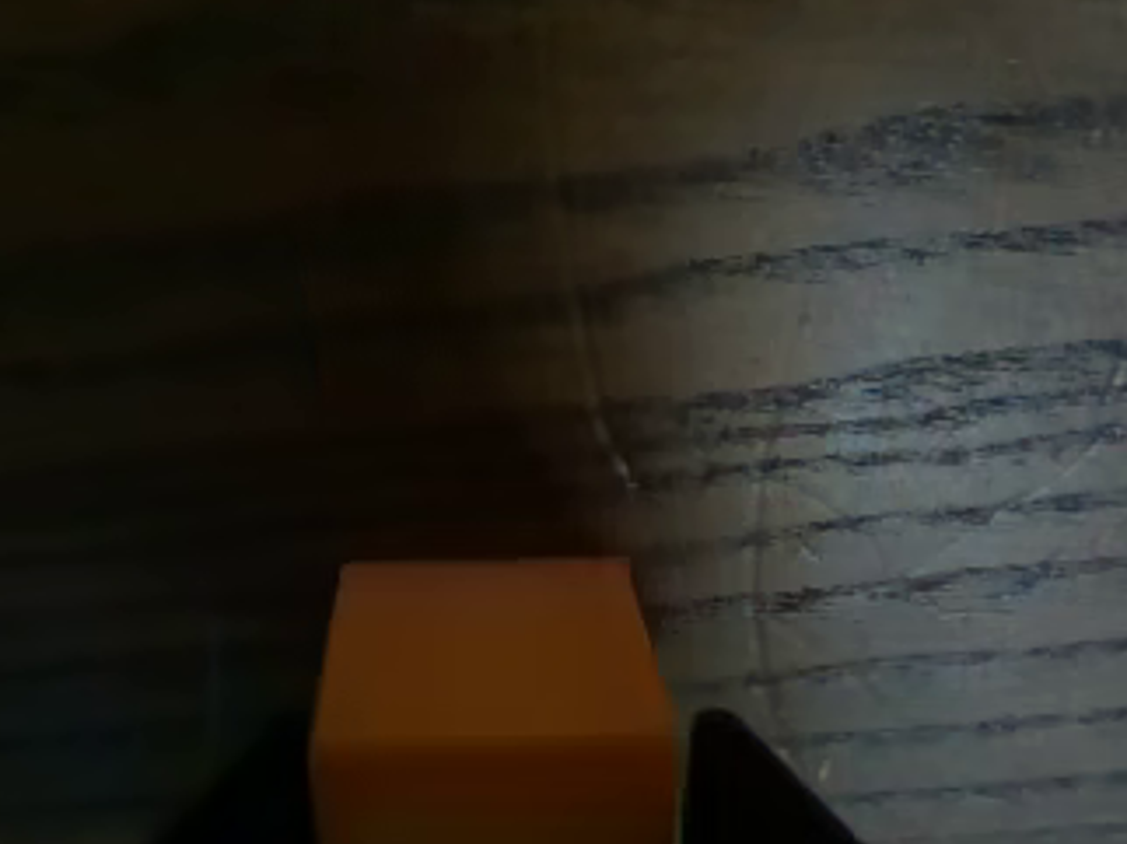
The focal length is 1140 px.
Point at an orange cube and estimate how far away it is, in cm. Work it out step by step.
Position in the image: (491, 754)
Edges: (313, 772), (677, 772)
Size in pixels = 677 − 313 = 364 px
True size ≈ 2.5 cm
Distance from the camera = focal length × true size ÷ size in pixels = 1140 × 2.5 ÷ 364 = 7.8 cm
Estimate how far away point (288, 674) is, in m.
0.10
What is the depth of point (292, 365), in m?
0.10
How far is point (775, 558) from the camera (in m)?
0.10
